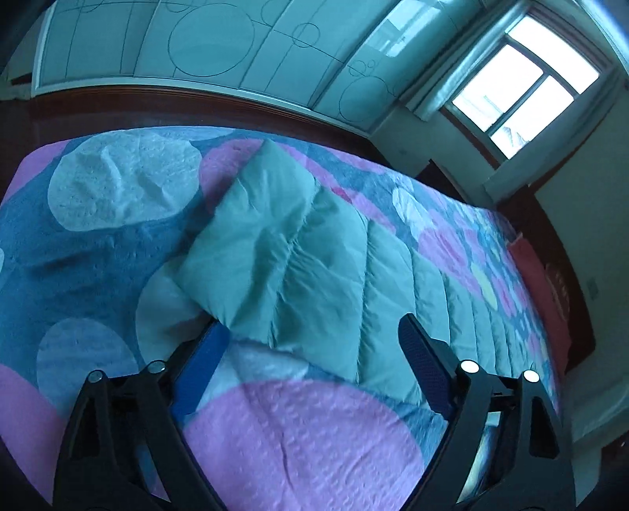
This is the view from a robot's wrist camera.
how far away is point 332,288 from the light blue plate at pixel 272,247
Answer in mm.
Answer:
no light blue plate visible
